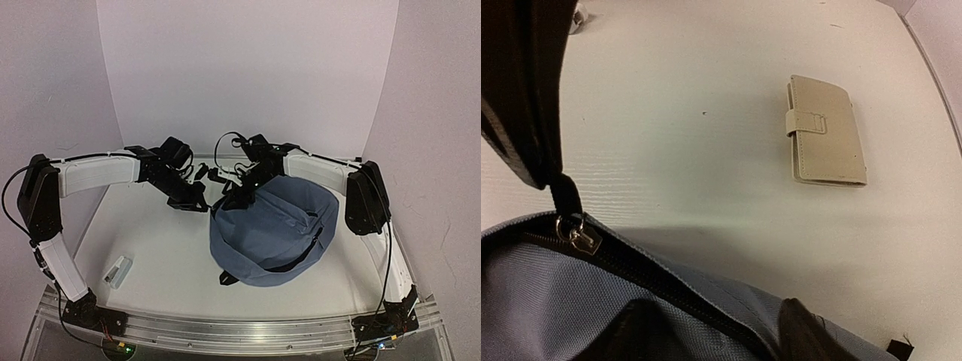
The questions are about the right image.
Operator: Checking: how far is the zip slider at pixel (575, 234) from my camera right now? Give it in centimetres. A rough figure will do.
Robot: Approximately 8 cm.
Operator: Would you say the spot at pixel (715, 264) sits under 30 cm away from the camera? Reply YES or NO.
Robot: YES
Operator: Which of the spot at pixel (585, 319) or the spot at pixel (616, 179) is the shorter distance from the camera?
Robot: Should be the spot at pixel (585, 319).
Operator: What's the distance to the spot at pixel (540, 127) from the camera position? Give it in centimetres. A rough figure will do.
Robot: Roughly 6 cm from the viewpoint.
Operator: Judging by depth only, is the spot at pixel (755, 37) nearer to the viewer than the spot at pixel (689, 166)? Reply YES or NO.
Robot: NO
